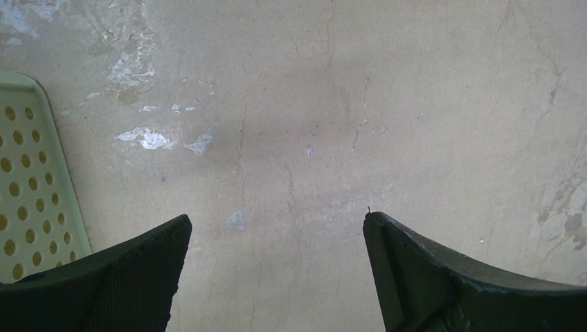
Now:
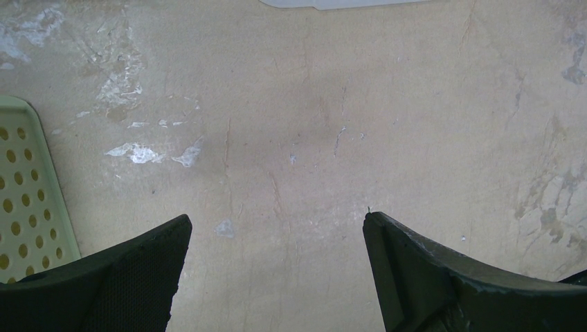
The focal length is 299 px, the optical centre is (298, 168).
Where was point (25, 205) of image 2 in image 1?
[33, 188]
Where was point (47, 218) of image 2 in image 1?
[55, 203]
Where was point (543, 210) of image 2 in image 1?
[568, 215]
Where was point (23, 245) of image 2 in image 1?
[30, 231]
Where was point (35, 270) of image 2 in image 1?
[42, 258]
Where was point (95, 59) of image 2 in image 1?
[106, 36]
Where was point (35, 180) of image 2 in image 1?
[43, 162]
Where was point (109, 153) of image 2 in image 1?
[119, 137]
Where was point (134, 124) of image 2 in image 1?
[145, 107]
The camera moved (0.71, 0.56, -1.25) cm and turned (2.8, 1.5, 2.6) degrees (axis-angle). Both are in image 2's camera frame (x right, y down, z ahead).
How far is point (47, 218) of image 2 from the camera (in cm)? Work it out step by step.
Match in image 1: (55, 203)
Lens distortion: small
Corrected for the turn = (55, 203) rotated by (-2.8, -1.5, -2.6) degrees = (42, 230)
Parallax in y = 230 − 218 = 12 px
Pixels from centre = 230 − 168 = 62 px
Depth = (focal length × move down − pixels from centre × move ahead) / parallax = (299 × 0.56 − 62 × (-1.25)) / 12 = (167.44 − (-77.5)) / 12 = 244.94 / 12 = 20.4 cm
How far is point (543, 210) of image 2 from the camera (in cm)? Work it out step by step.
Match in image 1: (568, 215)
Lens distortion: small
Corrected for the turn = (568, 215) rotated by (-2.8, -1.5, -2.6) degrees = (558, 217)
Parallax in x = 558 − 543 = 15 px
Pixels from centre = 558 − 298 = 260 px
Depth = (focal length × move right − pixels from centre × move ahead) / parallax = (299 × 0.71 − 260 × (-1.25)) / 15 = (212.29 − (-325)) / 15 = 537.29 / 15 = 35.8 cm
